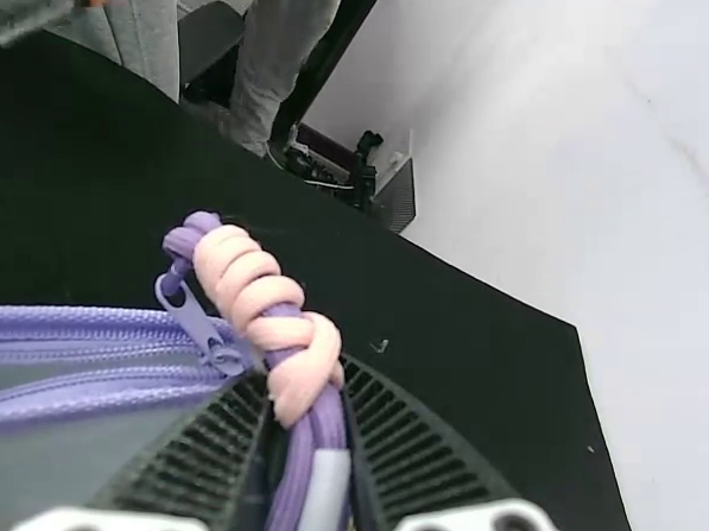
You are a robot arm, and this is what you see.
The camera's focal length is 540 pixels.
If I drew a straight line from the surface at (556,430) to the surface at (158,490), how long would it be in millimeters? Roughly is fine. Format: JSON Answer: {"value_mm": 555}
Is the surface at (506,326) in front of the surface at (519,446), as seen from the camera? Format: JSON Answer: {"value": false}
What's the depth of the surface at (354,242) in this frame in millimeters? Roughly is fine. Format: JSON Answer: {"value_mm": 561}
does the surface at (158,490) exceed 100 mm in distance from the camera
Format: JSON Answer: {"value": false}
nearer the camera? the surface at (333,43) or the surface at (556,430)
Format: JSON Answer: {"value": "surface at (556,430)"}
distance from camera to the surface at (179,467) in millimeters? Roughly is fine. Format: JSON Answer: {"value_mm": 89}
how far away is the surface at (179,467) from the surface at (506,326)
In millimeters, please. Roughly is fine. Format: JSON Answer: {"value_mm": 572}
